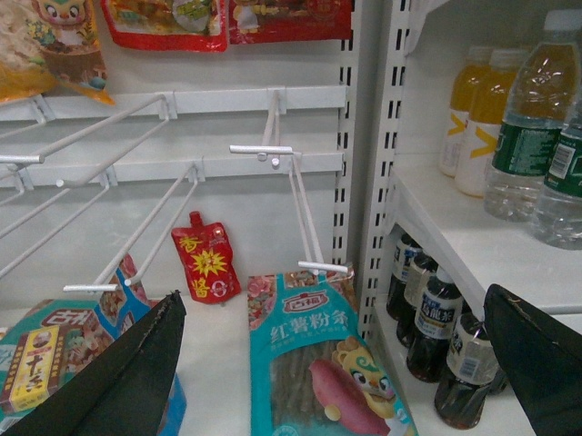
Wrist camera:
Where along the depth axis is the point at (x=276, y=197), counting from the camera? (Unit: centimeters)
61.6

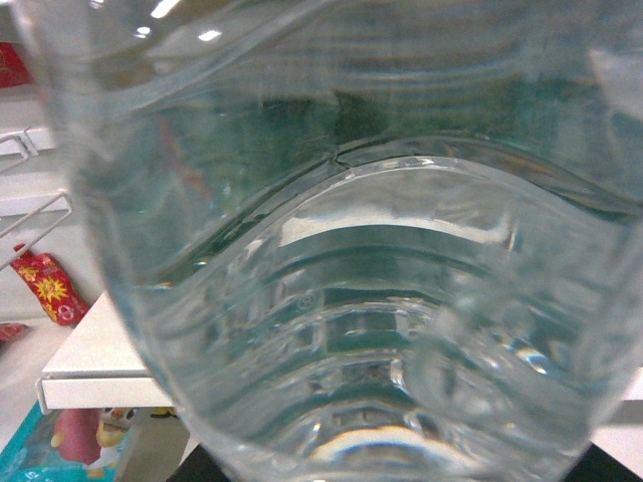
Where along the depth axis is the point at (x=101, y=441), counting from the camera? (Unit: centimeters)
51.7

